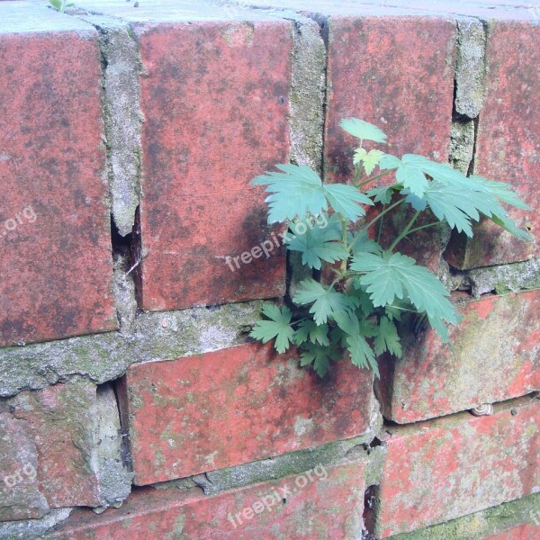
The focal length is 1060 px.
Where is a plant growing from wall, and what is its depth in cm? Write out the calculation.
Location: (366, 253)
Edges: (280, 350), (445, 166)
Size in pixels = sqrt((445 - 280)^2 + (350 - 166)^2) = 247 px
Physical size ≈ 9.4 cm
Distance from the camera = focal length * physical size / size in pixels = 1060 * 9.4 / 247 = 40.3 cm
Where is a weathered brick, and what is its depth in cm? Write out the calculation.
Location: (211, 157)
Edges: (200, 303), (221, 22)
Size in pixels = sqrt((221 - 200)^2 + (303 - 22)^2) = 282 px
Physical size ≈ 10.4 cm
Distance from the camera = focal length * physical size / size in pixels = 1060 * 10.4 / 282 = 39.1 cm
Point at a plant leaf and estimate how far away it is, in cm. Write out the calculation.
Location: (409, 282)
Edges: (355, 256), (458, 318)
Size in pixels = sqrt((458 - 355)^2 + (318 - 256)^2) = 120 px
Physical size ≈ 4.5 cm
Distance from the camera = focal length * physical size / size in pixels = 1060 * 4.5 / 120 = 39.8 cm
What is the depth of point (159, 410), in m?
0.41
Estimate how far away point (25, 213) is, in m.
0.37
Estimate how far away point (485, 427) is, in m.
0.48
